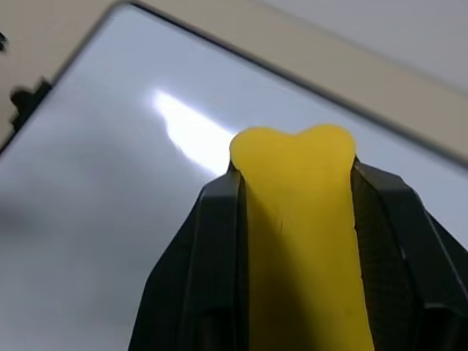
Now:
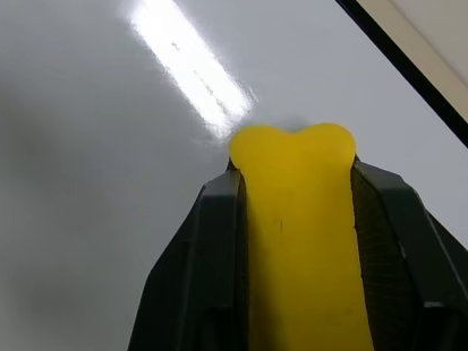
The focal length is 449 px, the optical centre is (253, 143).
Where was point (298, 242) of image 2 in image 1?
moved
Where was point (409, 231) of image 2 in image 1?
on the gripper
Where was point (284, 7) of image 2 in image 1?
[213, 76]
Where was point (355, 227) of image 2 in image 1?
on the gripper
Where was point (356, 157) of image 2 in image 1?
on the gripper
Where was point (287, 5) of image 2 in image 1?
[214, 74]
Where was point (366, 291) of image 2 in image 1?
on the gripper
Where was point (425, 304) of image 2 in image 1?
on the gripper
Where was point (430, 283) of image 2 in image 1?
on the gripper
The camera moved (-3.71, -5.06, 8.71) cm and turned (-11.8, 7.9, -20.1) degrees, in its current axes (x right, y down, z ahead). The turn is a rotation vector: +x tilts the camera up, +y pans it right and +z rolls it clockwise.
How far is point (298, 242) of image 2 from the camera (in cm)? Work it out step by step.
In image 1: it moved, so can't triangulate
Depth by eye ≈ 9.1 cm
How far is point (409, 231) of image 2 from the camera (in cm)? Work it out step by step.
In image 1: it moves with the camera, so can't triangulate
Depth by eye ≈ 7.1 cm
